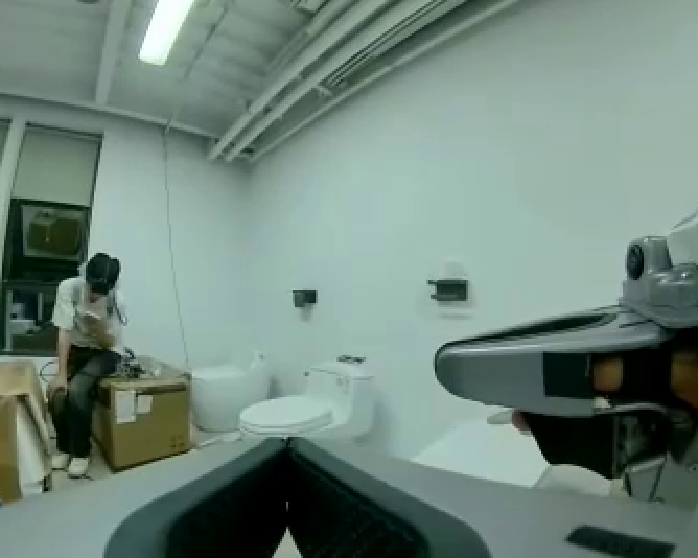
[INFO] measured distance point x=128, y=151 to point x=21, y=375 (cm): 250
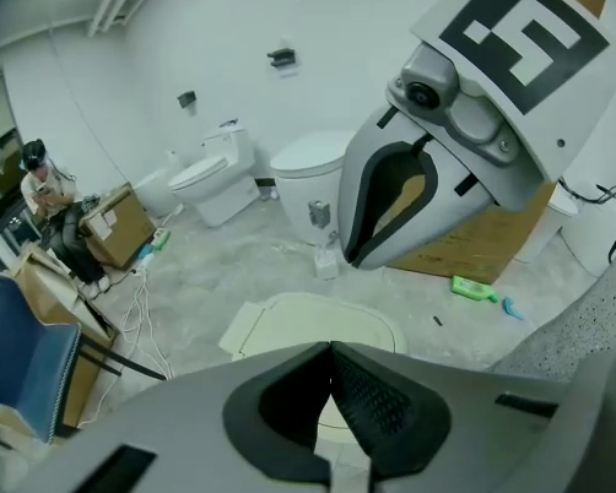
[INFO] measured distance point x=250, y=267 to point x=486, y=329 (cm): 122
